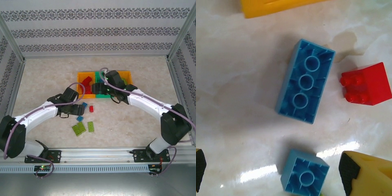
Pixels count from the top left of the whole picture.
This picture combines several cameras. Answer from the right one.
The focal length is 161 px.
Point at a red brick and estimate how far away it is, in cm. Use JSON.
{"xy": [367, 83], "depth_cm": 12.9}
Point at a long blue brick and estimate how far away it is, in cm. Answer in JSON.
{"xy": [306, 86], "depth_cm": 13.5}
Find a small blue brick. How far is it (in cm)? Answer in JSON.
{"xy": [305, 176], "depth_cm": 14.0}
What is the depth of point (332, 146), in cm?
16.1
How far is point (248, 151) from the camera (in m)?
0.152
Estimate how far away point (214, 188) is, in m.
0.150
